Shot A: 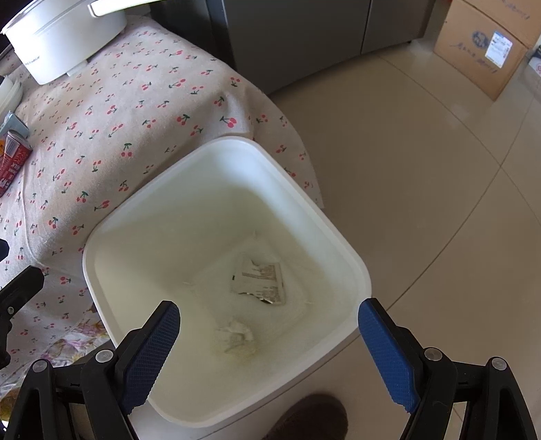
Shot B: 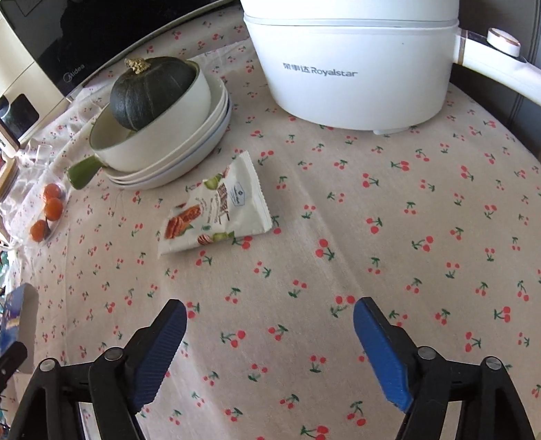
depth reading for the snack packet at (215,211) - 19 cm
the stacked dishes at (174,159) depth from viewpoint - 22 cm
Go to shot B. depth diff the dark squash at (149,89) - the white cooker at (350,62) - 4 cm
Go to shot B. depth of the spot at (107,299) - 20 cm
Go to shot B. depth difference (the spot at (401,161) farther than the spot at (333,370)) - 6 cm
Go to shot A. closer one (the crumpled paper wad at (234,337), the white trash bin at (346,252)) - The white trash bin
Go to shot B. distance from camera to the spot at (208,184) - 21 cm
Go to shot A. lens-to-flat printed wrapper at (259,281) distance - 41 cm
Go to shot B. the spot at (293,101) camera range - 23 cm
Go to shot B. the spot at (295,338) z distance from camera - 14 cm
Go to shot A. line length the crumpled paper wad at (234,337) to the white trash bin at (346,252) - 27 cm
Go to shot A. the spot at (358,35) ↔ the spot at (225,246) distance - 65 cm
